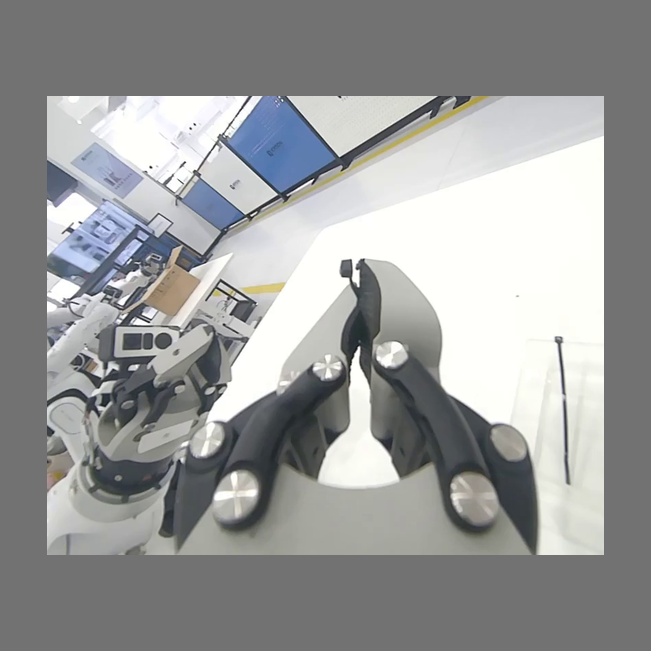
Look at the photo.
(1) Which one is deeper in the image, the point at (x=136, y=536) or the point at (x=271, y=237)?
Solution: point at (x=271, y=237)
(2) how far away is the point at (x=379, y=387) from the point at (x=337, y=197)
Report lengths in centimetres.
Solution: 282
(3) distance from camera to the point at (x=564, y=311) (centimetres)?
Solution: 24
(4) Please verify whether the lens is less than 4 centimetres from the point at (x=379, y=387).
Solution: No.
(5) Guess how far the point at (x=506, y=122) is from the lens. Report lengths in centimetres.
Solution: 143
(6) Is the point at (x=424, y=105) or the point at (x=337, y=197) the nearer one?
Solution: point at (x=424, y=105)
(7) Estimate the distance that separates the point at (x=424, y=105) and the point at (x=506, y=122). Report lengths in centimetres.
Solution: 78
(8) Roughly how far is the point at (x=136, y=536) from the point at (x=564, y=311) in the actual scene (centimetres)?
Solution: 44
